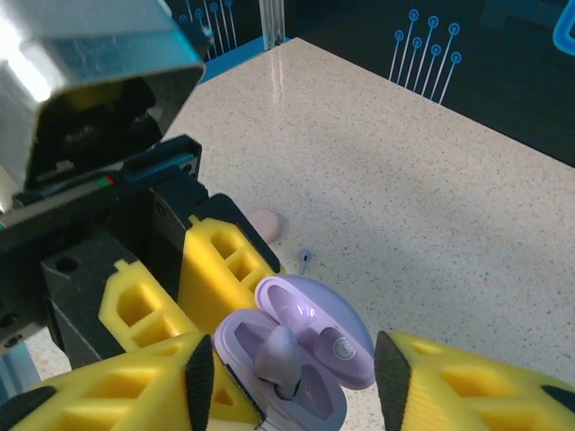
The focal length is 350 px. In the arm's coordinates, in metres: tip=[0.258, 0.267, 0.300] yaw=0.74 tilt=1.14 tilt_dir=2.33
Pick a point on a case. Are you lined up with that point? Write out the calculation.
Case: pixel (242, 340)
Where the gripper would land, going straight down: (295, 364)
Gap right in the image ≈ -0.017 m
Gap up in the image ≈ 0.009 m
Image right, in the arm's axes = (cos(yaw), sin(yaw)) = (cos(0.74), sin(0.74)) = (0.738, 0.674)
Image up, in the arm's axes = (-sin(yaw), cos(yaw)) = (-0.674, 0.738)
Move = gap right · image right + gap up · image up = -0.017 · (0.738, 0.674) + 0.009 · (-0.674, 0.738) = (-0.019, -0.005) m
Goal = tip + move = (0.258, 0.267) + (-0.019, -0.005) = (0.239, 0.262) m
Distance to move = √((-0.019)² + (-0.005)²) = 0.01965 m
Lined up (within 0.02 m)? 0.01965 < 0.02, so yes
